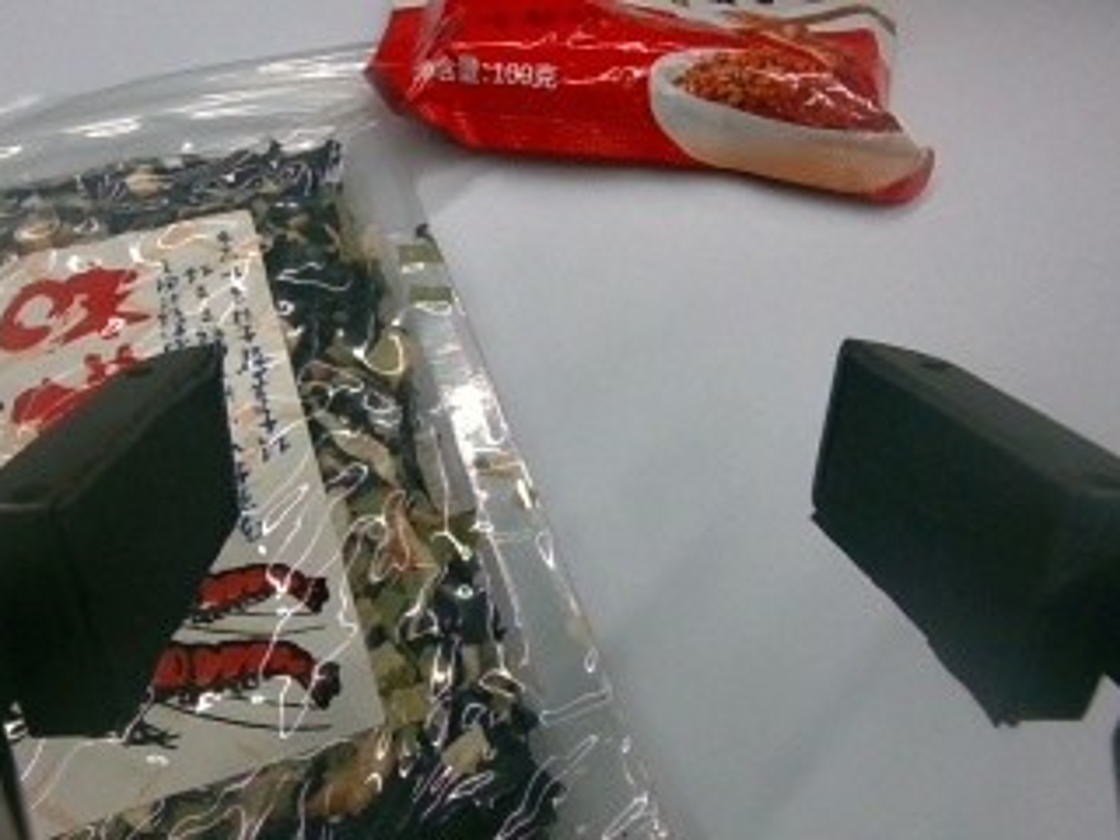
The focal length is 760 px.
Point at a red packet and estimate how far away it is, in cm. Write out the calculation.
Pixel: (649, 89)
Opposite edges: (384, 36), (887, 104)
Apparent size = √((887 - 384)² + (104 - 36)²) = 508 px
Actual size ≈ 13.4 cm
Distance = focal length × actual size / apparent size = 760 × 13.4 / 508 = 20.0 cm
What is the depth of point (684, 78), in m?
0.187
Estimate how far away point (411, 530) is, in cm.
13.8
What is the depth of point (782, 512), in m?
0.152
